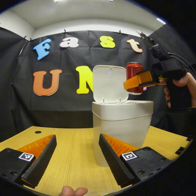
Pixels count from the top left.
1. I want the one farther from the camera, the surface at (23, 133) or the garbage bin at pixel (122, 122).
the surface at (23, 133)
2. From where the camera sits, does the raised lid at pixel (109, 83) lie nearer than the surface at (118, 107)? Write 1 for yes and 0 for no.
0
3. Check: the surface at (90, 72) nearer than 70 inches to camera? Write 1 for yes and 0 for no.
1
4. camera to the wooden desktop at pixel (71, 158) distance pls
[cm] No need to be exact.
26 centimetres
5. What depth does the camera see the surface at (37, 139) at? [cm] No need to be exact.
36 centimetres
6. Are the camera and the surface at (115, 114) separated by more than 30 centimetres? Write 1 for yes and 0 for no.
0
